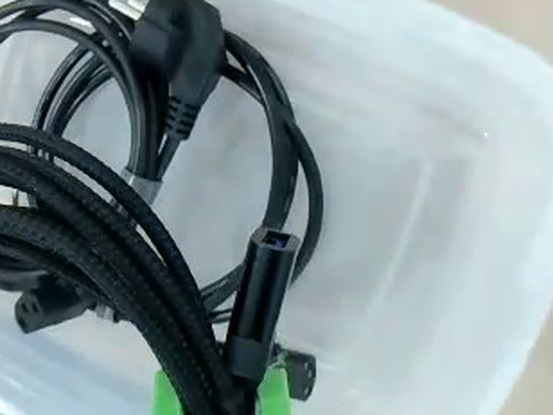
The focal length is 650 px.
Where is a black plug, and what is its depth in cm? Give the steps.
Location: (176, 40)
Endpoints: (132, 37), (215, 83)
Apparent span = sqrt((215 - 132)^2 + (83 - 37)^2) = 95 px
True span: about 4.1 cm
Depth = focal length * true span / apparent span = 650 * 4.1 / 95 = 28.1 cm
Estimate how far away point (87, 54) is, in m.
0.32
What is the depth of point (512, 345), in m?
0.18
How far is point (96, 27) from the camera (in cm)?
28.4
